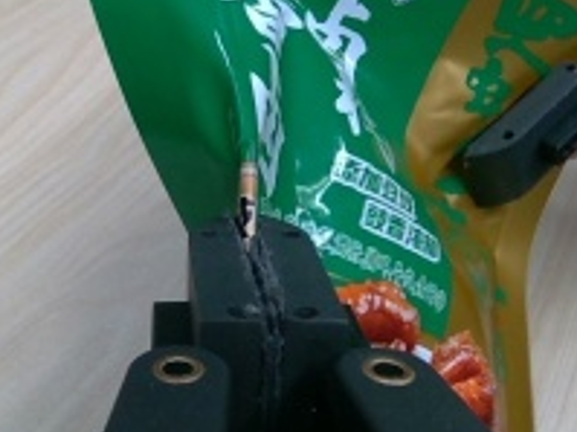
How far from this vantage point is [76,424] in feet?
0.646

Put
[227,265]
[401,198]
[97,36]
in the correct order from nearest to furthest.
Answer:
[227,265], [401,198], [97,36]

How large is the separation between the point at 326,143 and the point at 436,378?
77mm

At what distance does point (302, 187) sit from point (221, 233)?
3.8cm

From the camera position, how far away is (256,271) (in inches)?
3.58

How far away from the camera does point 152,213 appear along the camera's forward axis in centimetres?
26.3

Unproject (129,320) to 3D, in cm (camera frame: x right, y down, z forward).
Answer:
(-5.9, 3.9, 22.6)

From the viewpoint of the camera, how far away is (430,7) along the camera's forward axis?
17.4 centimetres

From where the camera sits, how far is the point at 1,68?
0.306 meters

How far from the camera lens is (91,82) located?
0.311 metres

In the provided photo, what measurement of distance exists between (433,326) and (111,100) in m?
0.213

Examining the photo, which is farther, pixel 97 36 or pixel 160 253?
pixel 97 36

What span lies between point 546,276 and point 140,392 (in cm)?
25.2

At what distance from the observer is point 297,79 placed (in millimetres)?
139

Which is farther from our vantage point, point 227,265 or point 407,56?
point 407,56

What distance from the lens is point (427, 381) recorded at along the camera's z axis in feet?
0.233

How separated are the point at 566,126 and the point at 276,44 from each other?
0.099m

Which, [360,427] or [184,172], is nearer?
[360,427]

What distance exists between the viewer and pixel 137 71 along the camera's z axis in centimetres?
11.9

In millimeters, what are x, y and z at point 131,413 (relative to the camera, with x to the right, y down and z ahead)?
(-16, 20, 61)

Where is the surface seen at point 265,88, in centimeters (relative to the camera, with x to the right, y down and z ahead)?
(-0.5, -2.4, 12.0)

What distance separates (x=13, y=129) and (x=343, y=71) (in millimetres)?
187

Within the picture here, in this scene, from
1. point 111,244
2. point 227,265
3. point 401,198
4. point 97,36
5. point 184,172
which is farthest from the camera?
point 97,36
